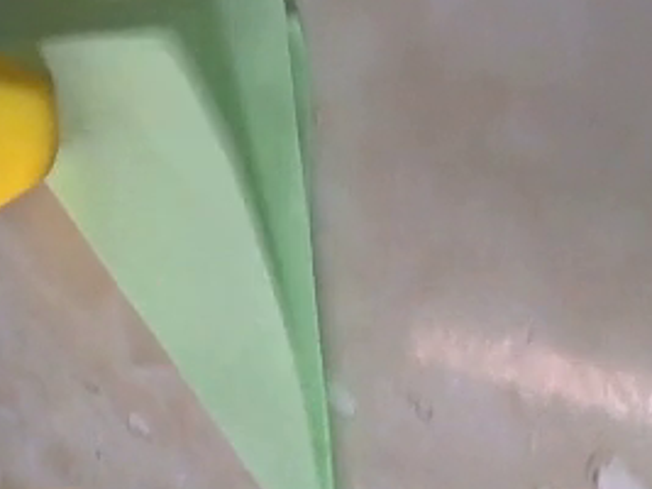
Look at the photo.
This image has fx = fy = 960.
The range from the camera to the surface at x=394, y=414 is 0.152 metres.
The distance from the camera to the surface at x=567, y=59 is 0.120 metres.
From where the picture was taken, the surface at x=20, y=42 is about 0.193 metres away.
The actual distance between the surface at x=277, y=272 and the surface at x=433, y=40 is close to 0.048 metres.
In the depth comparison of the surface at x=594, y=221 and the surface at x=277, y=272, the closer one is the surface at x=594, y=221.
